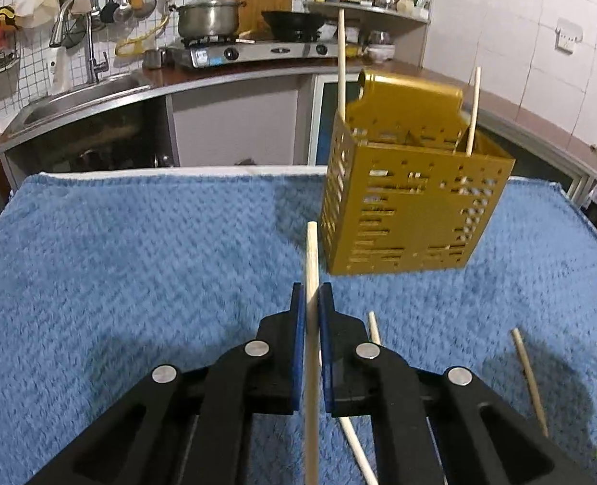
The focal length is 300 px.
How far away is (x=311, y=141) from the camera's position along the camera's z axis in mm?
1267

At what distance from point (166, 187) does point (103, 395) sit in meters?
0.27

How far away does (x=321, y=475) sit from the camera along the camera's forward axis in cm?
14.4

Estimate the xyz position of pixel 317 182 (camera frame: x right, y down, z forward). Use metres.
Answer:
(0.025, -0.078, 0.377)

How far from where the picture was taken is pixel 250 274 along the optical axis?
0.26 m

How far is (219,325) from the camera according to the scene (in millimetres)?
222

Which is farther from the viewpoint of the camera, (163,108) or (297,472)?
(163,108)

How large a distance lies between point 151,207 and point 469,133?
36.1cm

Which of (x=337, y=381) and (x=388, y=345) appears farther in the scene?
(x=388, y=345)

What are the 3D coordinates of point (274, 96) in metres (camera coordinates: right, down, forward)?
(-0.098, -0.575, 1.076)

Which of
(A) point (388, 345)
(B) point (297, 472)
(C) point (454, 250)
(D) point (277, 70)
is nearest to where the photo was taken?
(B) point (297, 472)

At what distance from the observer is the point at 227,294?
0.24m

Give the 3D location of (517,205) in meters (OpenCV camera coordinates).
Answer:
(0.359, -0.053, 0.388)

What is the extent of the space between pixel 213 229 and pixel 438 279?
23.5cm

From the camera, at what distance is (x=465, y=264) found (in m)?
0.28

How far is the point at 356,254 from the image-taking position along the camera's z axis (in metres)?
0.25

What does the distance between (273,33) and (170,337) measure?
1364mm

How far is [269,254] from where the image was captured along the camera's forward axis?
28.3cm

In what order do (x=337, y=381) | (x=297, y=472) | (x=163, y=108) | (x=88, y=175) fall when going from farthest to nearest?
1. (x=163, y=108)
2. (x=88, y=175)
3. (x=297, y=472)
4. (x=337, y=381)

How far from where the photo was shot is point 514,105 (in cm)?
107.0

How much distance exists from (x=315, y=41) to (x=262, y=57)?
13.24 inches

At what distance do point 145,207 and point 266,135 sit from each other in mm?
948

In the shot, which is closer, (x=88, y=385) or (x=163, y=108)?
(x=88, y=385)
